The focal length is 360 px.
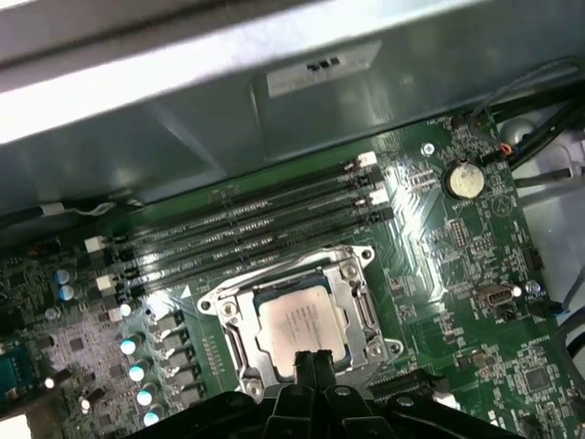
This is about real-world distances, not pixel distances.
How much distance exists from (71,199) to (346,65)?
0.133 metres

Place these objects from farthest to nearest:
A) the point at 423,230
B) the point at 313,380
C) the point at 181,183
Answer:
1. the point at 423,230
2. the point at 181,183
3. the point at 313,380

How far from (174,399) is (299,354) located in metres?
0.100

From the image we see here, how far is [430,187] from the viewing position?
0.209m

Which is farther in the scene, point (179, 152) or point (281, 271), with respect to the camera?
point (281, 271)

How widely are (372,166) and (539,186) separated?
118mm

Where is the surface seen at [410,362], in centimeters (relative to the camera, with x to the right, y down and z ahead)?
(6.9, 8.0, 20.7)

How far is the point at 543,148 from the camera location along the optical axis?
220mm

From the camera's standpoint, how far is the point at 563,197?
8.91 inches

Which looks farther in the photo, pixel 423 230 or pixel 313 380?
pixel 423 230

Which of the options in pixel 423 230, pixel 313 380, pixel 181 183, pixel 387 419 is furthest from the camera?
pixel 423 230

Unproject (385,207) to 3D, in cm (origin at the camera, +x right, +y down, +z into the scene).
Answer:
(5.2, -1.0, 20.0)

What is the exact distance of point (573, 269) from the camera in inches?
8.87

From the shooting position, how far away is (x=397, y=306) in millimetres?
207

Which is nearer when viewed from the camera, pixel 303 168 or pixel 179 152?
pixel 179 152

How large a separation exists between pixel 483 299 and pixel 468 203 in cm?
5.5

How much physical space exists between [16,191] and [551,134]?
0.273m

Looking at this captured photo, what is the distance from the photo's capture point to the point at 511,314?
202 millimetres

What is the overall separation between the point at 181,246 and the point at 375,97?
0.423 ft

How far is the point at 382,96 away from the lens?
13.8 cm

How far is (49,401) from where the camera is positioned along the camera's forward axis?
0.626 ft

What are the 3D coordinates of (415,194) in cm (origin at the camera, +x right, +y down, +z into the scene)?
(7.2, -1.7, 20.9)

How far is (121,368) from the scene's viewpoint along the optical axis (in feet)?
0.662
